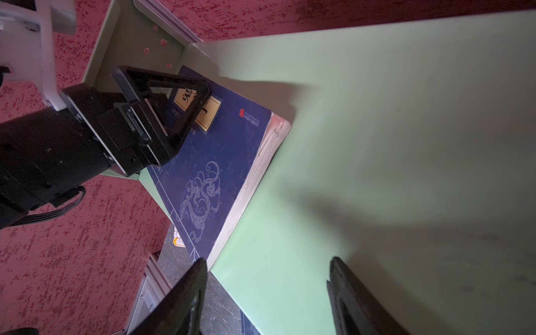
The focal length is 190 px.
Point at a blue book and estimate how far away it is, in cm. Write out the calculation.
Pixel: (207, 182)
Opposite edges: (175, 225), (248, 99)
Span in pixels = sqrt((248 - 175)^2 + (225 - 99)^2) = 146 px
True span: about 12.9 cm
Depth = focal length * true span / span in pixels = 190 * 12.9 / 146 = 16.8 cm
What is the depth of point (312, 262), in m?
0.113
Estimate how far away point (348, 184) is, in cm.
11.0
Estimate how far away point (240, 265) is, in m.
0.142
